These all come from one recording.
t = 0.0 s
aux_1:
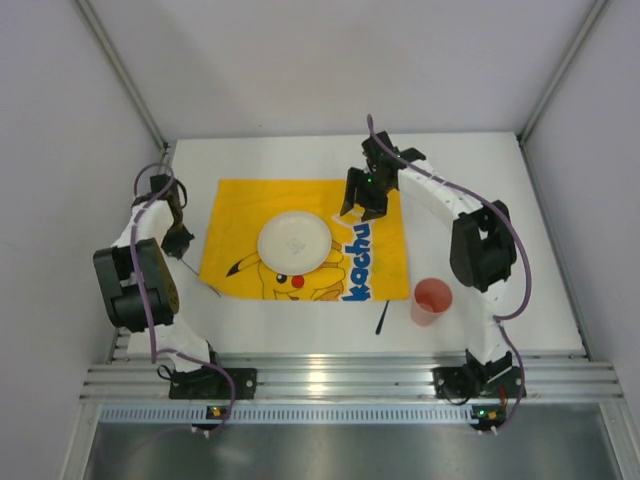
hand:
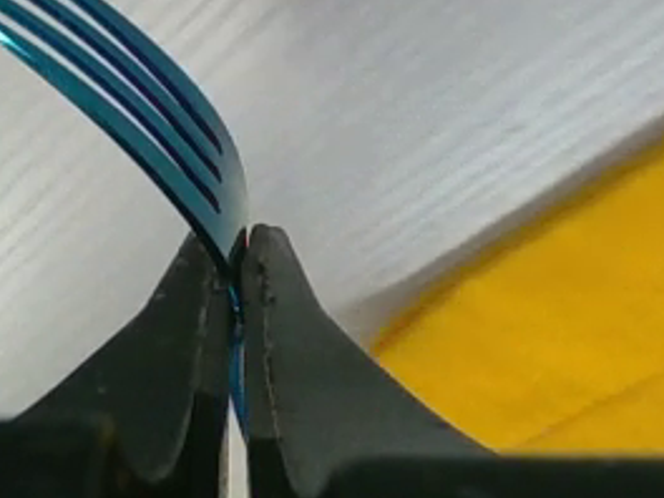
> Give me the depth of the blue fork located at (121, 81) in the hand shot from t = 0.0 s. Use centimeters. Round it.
From where the picture was taken, the blue fork located at (121, 81) in the hand shot from t = 0.0 s is about 13 centimetres away.
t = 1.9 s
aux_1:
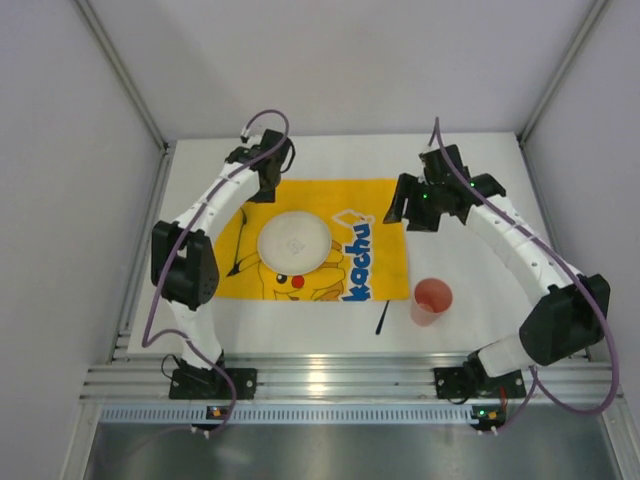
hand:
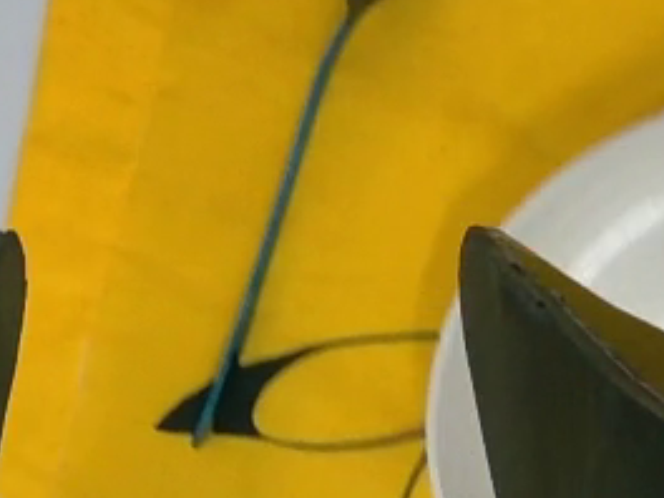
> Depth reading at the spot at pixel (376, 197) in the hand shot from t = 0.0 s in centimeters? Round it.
The depth of the spot at pixel (376, 197) in the hand shot from t = 0.0 s is 19 centimetres.
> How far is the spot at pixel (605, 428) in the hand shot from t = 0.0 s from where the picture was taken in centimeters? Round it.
The z-distance from the camera to the spot at pixel (605, 428) in the hand shot from t = 0.0 s is 21 centimetres.
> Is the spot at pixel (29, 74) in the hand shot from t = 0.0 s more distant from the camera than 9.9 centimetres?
yes
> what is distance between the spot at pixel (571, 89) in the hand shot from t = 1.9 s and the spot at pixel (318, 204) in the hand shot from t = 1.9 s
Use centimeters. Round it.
The direct distance between the spot at pixel (571, 89) in the hand shot from t = 1.9 s and the spot at pixel (318, 204) in the hand shot from t = 1.9 s works out to 8 centimetres.
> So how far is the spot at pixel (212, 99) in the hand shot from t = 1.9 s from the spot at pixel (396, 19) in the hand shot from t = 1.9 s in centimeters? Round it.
The segment joining the spot at pixel (212, 99) in the hand shot from t = 1.9 s and the spot at pixel (396, 19) in the hand shot from t = 1.9 s has a length of 6 centimetres.
